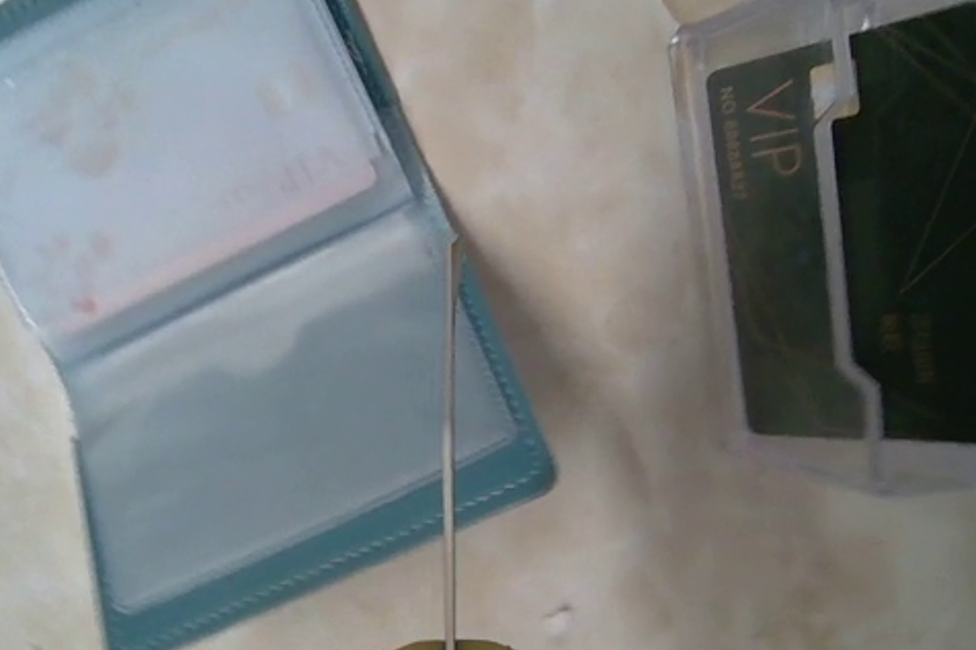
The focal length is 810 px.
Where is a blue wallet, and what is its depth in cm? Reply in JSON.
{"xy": [286, 433], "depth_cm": 17.7}
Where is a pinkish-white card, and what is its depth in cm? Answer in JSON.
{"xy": [173, 146], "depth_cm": 18.2}
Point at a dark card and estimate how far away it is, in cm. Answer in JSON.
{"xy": [911, 228], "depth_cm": 16.1}
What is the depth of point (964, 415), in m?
0.16
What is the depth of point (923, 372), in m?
0.17
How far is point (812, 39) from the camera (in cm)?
16.7
